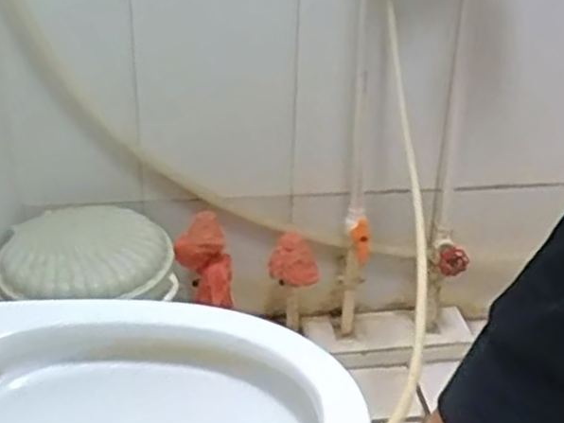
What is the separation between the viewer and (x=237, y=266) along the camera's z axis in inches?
48.18

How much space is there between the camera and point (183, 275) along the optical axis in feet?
4.08

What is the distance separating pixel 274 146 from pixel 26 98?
0.50 meters

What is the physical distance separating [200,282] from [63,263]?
0.918 ft

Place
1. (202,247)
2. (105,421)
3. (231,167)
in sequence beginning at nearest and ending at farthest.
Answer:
(105,421) → (202,247) → (231,167)

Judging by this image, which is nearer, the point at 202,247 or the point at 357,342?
the point at 202,247

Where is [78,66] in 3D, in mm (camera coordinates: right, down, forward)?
(-397, -282, 1400)

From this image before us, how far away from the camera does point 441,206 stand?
124.8cm

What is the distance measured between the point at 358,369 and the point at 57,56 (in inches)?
30.72

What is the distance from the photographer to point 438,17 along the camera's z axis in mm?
1084

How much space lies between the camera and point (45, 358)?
0.78m

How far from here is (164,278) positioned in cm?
101.0

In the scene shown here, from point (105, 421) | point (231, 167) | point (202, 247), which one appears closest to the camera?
point (105, 421)

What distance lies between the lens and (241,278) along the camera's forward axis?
124.5 centimetres

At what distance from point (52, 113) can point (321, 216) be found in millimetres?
600

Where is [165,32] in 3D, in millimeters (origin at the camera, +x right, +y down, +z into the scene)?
(-179, -275, 1109)

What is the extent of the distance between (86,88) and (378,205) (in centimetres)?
63.8

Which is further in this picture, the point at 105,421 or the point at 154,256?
the point at 154,256

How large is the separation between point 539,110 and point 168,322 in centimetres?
75.0

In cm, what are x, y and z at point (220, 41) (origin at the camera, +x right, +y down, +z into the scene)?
(-9.8, -27.4, 116.5)

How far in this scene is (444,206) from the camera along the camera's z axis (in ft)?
4.06

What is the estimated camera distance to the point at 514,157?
49.03 inches
